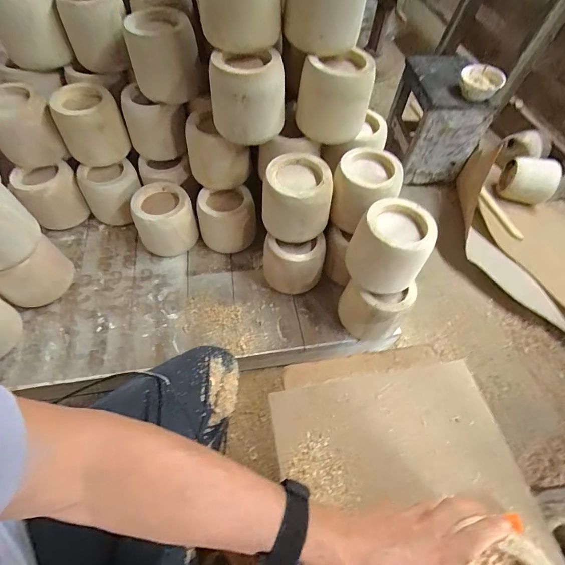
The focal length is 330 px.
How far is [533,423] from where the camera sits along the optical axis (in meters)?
0.76

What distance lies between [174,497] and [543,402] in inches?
35.48

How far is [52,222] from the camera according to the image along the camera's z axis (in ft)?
2.85

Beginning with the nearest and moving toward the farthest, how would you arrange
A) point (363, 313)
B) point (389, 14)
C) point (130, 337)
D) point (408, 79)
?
point (363, 313) < point (130, 337) < point (408, 79) < point (389, 14)

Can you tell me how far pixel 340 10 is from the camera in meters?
0.55

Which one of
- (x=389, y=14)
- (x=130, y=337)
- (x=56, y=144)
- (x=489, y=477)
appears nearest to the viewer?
(x=489, y=477)

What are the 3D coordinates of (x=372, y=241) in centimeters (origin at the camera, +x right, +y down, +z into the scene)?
(15.4, -7.0, 56.3)

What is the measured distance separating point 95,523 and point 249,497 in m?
0.11

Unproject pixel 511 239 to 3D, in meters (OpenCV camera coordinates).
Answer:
(0.708, -0.133, 1.026)

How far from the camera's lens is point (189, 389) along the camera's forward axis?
19.69 inches

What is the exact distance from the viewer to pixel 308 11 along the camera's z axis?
0.57m

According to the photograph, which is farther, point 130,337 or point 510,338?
point 510,338

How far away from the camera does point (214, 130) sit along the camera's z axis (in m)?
0.71

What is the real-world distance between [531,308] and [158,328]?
96.7 centimetres

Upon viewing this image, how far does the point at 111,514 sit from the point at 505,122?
1.77 metres

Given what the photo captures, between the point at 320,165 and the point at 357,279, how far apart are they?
23.4 cm

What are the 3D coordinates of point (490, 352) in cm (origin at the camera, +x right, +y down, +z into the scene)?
(53.9, 18.1, 85.7)

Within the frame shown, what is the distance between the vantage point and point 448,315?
90.4 centimetres

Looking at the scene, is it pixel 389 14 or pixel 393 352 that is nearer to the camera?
pixel 393 352

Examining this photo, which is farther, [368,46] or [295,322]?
[368,46]

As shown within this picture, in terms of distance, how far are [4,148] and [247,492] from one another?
965 mm

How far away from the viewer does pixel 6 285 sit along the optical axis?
0.69 meters

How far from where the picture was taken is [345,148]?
0.69 m
